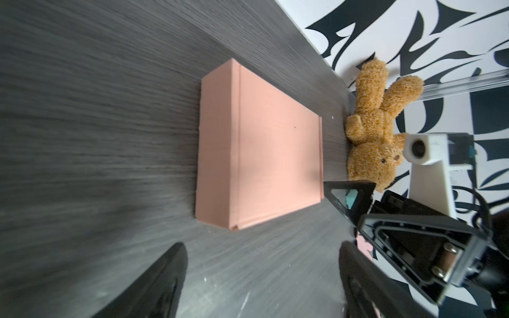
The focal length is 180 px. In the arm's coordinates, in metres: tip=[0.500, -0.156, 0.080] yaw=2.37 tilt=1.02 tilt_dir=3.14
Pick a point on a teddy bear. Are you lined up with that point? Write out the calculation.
Teddy bear: pixel (375, 156)
Spot straight below the gripper: (194, 234)
Offset right in the picture ≈ 0.436 m
Offset up in the picture ≈ 0.097 m
Picture right, in the arm's axes = (cos(yaw), sin(yaw)) = (cos(2.37), sin(2.37)) = (-0.717, 0.697)
Picture up, in the arm's axes = (-sin(yaw), cos(yaw)) = (-0.697, -0.717)
Move = offset right · picture right + offset up · picture up = 0.436 · (-0.717, 0.697) + 0.097 · (-0.697, -0.717) = (-0.380, 0.234) m
Target = tip + move = (0.500, -0.156) + (-0.380, 0.234) = (0.120, 0.078) m
Distance to move = √((-0.380)² + 0.234²) = 0.446 m
Lined up (within 0.02 m)? 0.446 ≥ 0.02, so no
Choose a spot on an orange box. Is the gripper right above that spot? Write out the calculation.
Orange box: pixel (260, 162)
Spot straight below the gripper: (194, 234)
Offset right in the picture ≈ 0.026 m
Offset up in the picture ≈ 0.049 m
Picture right, in the arm's axes = (cos(yaw), sin(yaw)) = (cos(2.37), sin(2.37)) = (-0.717, 0.697)
Picture up, in the arm's axes = (-sin(yaw), cos(yaw)) = (-0.697, -0.717)
Move = offset right · picture right + offset up · picture up = 0.026 · (-0.717, 0.697) + 0.049 · (-0.697, -0.717) = (-0.053, -0.017) m
Target = tip + move = (0.500, -0.156) + (-0.053, -0.017) = (0.447, -0.173) m
Distance to move = √((-0.053)² + (-0.017)²) = 0.056 m
Lined up (within 0.02 m)? 0.056 ≥ 0.02, so no
